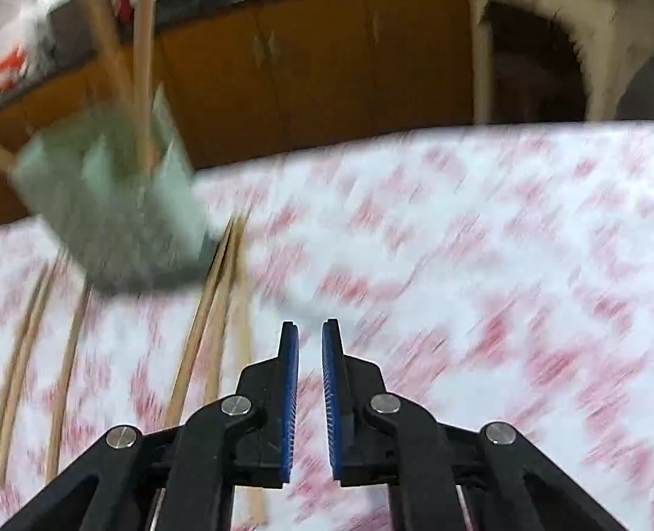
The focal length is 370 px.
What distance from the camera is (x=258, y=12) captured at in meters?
1.07

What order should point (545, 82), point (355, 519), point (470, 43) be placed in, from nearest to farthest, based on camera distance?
point (355, 519), point (545, 82), point (470, 43)

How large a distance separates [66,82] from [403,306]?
160.6 centimetres

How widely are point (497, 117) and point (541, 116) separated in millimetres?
221

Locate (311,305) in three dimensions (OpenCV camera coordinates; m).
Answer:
(-0.011, 0.029, 0.270)

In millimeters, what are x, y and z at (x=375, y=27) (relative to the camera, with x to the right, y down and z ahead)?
(184, -852, 1139)

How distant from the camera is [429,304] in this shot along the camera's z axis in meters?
0.25

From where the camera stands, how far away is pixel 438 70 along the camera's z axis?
1.27 meters

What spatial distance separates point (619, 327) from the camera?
0.21 meters

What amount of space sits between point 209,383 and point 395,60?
136.2 centimetres

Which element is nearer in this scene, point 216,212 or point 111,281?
point 111,281

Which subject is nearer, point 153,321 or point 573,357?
point 573,357

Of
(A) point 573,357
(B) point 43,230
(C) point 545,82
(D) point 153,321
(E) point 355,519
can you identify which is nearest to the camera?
(E) point 355,519

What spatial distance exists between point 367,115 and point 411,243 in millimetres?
1265

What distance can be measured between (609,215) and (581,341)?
15.6 cm

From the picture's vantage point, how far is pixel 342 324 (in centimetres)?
25.4

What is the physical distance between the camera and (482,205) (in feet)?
1.03

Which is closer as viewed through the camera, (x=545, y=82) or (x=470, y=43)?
(x=545, y=82)

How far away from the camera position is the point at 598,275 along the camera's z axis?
0.786 ft

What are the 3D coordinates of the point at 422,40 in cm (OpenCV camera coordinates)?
(36.8, -83.3, 117.8)

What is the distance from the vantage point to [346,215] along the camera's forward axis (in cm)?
33.0

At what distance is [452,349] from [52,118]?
175.6 centimetres

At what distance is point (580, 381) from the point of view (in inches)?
7.47
